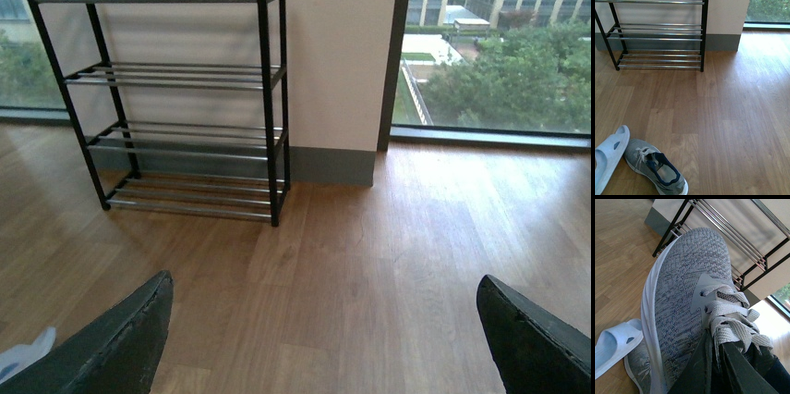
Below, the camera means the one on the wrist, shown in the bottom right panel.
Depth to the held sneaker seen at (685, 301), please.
0.122 m
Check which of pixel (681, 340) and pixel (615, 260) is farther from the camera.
pixel (615, 260)
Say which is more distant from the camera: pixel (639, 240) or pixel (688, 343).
pixel (639, 240)
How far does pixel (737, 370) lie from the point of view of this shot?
0.063 m
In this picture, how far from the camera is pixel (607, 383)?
0.471 m
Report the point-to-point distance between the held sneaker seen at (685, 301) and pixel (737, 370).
0.068 m
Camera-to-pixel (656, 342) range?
0.109 m
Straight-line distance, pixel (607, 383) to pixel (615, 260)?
0.517 m
